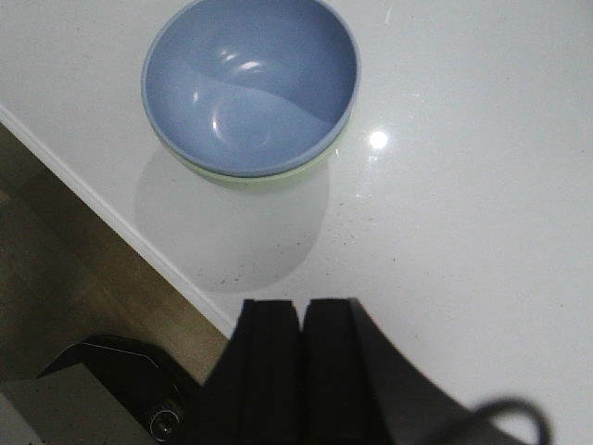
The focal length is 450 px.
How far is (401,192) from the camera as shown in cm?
32.2

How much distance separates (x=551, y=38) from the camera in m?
0.374

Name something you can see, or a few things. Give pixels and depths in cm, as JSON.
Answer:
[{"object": "green bowl", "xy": [266, 181], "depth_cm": 27.1}, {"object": "blue bowl", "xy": [249, 84], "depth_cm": 33.9}]

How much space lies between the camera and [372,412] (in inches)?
3.00

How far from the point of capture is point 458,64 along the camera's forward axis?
1.203 feet

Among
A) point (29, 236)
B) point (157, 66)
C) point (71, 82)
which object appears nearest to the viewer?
point (157, 66)

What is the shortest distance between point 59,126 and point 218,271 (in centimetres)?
17.7

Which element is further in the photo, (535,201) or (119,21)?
(119,21)

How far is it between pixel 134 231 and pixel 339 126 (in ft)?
0.530

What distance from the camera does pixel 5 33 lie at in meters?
0.397

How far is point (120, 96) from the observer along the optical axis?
365mm

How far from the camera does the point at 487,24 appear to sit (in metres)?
0.382

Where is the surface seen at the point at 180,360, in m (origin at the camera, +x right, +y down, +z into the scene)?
(-0.251, 0.308, 0.955)

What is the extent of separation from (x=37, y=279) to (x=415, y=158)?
1.000m

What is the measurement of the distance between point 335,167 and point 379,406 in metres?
0.266

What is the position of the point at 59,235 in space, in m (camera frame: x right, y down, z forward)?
(-0.568, 0.054, 1.081)

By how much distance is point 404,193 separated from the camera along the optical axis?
0.322 metres

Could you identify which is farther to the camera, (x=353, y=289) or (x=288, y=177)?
(x=353, y=289)
